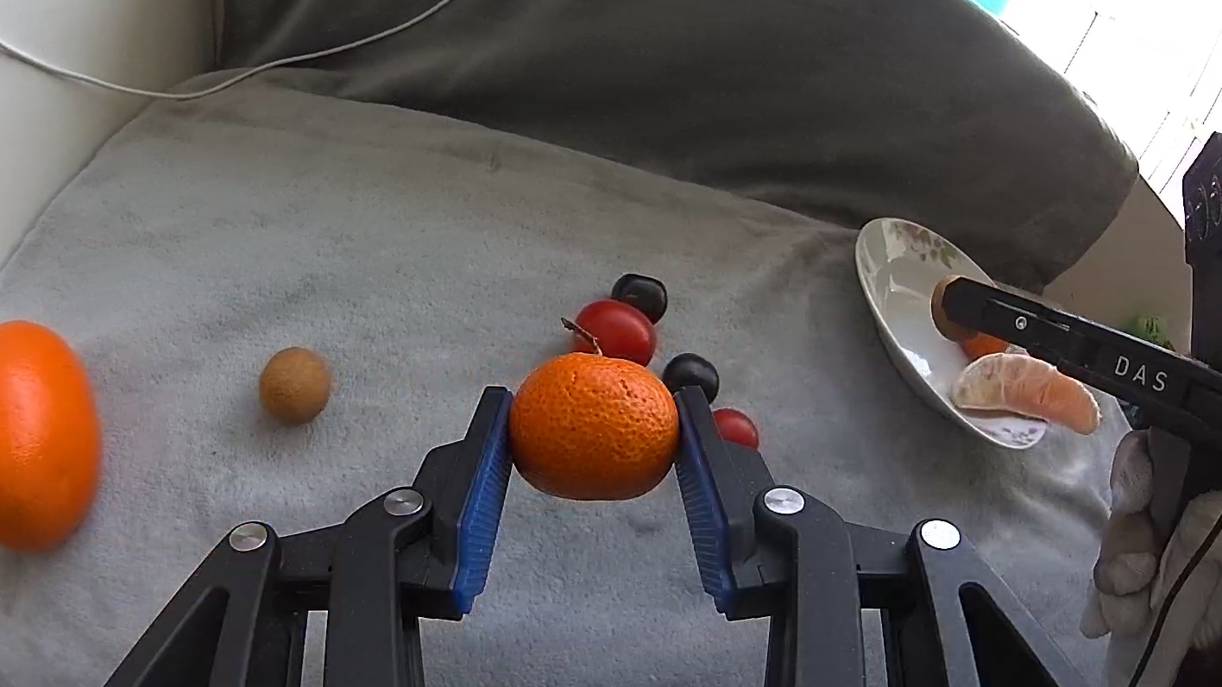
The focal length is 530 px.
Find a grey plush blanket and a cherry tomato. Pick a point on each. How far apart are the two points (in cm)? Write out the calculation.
Grey plush blanket: pixel (237, 226), depth ≈ 19.9 cm
Cherry tomato: pixel (620, 328), depth ≈ 19.8 cm
Difference across the image ≈ 17.4 cm
Depth difference = 19.9 − 19.8 = 0.1 cm
Distance = √(difference across the image² + depth difference²) = √(17.4² + 0.1²) = 17.4 cm
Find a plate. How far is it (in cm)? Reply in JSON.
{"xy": [898, 257], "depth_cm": 31.6}
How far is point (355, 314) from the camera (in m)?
0.192
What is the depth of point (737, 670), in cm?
13.3
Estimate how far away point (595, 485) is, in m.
0.101
